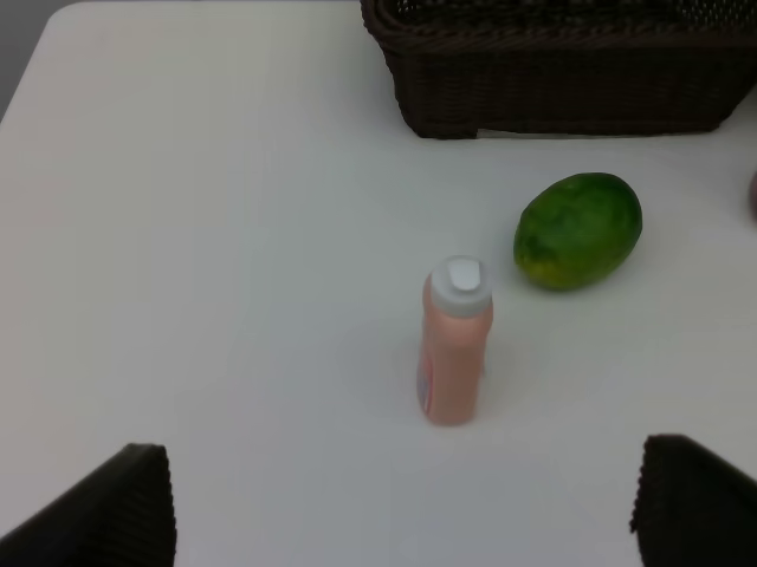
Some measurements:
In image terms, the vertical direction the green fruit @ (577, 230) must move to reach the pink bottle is down.
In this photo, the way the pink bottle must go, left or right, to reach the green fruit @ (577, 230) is right.
